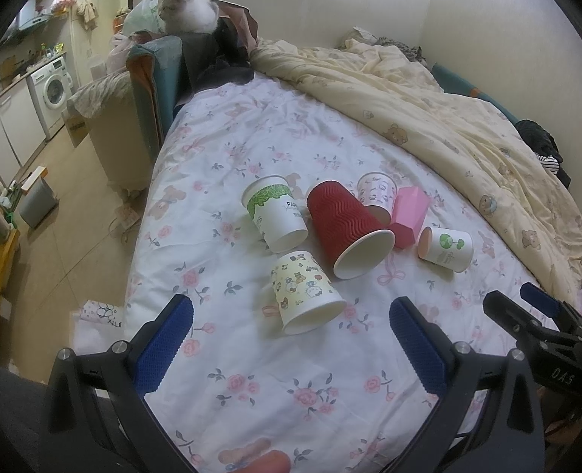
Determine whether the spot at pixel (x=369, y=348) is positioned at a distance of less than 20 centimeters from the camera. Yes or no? No
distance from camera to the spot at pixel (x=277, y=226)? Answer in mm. Looks like 269 millimeters.
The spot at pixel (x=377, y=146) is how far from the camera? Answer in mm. About 511 millimeters from the camera.
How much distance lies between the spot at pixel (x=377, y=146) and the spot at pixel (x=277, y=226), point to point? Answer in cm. They're about 39.1 centimeters apart.
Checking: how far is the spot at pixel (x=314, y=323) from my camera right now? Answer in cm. The spot at pixel (x=314, y=323) sits about 24.3 centimeters away.
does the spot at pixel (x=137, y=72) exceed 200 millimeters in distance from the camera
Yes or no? Yes
